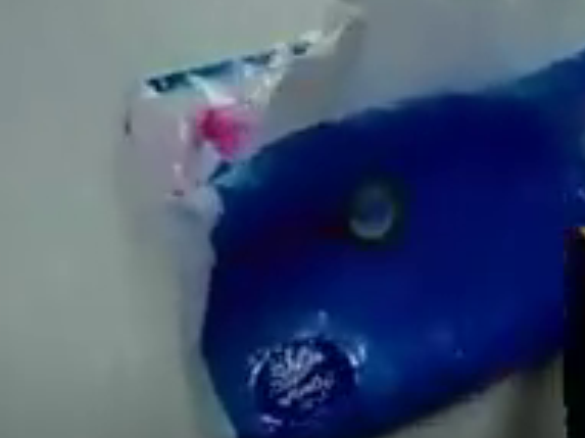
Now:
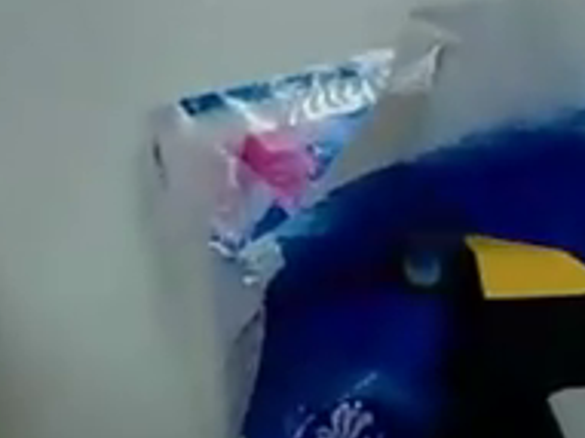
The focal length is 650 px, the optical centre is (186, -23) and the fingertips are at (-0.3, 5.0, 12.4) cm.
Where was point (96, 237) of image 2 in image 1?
[71, 190]
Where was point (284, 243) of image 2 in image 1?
[223, 192]
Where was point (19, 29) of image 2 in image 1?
[8, 2]
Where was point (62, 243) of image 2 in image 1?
[41, 194]
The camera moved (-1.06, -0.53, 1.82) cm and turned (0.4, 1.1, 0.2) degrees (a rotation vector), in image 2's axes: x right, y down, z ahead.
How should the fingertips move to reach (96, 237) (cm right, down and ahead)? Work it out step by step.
Match in image 1: (71, 190)
Lens distortion: too large to triangulate
Depth ≈ 13.5 cm
Right of the camera ≈ -2.0 cm
Down from the camera ≈ 5.8 cm
From the fingertips = (right, down, depth) - fingertips = (-2.0, 5.8, 13.5) - (-0.3, 5.0, 12.4) = (-1.7, 0.8, 1.1) cm
Would closing now pinch that exact spot? maybe
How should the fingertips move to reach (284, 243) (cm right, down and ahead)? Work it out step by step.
Match in image 1: (223, 192)
Lens distortion: large, but it mostly cancels out here
Corrected for the turn = (223, 192) rotated by (-0.4, -1.1, -0.2) degrees = (211, 197)
Shift in x = 211 - 284 = -73 px
Pixels from centre = 211 - 186 = 25 px
Depth = (focal length * move right - pixels from centre * move ahead) / shift = (650 * (-1.06) - 25 * 1.82) / (-73) = (-689 - 45.5) / (-73) = -734.5 / (-73) = 10.1 cm
Right of the camera ≈ 1.6 cm
Down from the camera ≈ 4.4 cm
From the fingertips = (right, down, depth) - fingertips = (1.6, 4.4, 10.1) - (-0.3, 5.0, 12.4) = (1.9, -0.6, -2.3) cm
Would closing now pinch that exact spot? yes
